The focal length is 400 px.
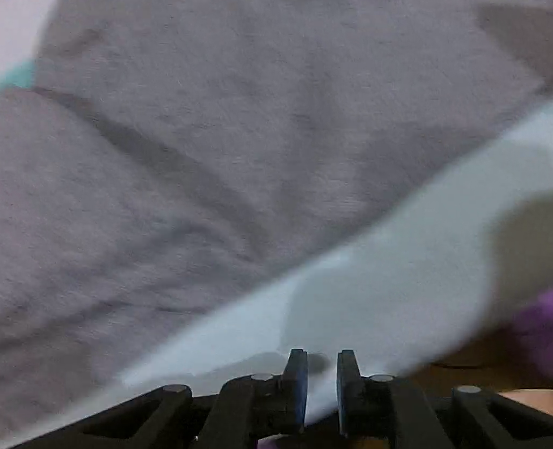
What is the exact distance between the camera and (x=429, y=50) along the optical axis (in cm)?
22.9

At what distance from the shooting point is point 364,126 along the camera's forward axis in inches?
8.11

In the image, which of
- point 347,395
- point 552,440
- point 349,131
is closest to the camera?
point 552,440

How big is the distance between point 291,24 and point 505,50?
154mm

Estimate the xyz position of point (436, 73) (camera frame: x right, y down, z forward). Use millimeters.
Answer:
(96, -97, 222)

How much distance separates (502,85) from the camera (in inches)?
8.79

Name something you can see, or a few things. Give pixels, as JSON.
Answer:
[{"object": "pale patterned bed sheet", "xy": [430, 265]}]

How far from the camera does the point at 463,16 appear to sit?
0.25 meters

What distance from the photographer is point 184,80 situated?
21.6 centimetres

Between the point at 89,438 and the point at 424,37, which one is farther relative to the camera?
the point at 424,37

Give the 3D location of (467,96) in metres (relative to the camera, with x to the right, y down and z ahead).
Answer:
(0.115, -0.083, 0.218)

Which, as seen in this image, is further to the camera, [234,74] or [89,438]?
[234,74]

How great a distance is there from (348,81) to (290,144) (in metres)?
0.05

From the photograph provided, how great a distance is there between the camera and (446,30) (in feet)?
0.78

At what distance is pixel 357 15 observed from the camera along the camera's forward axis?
0.24 meters

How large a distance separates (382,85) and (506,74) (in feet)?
0.32

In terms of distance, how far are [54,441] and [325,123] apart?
0.19 meters

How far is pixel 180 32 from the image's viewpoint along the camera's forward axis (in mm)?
230
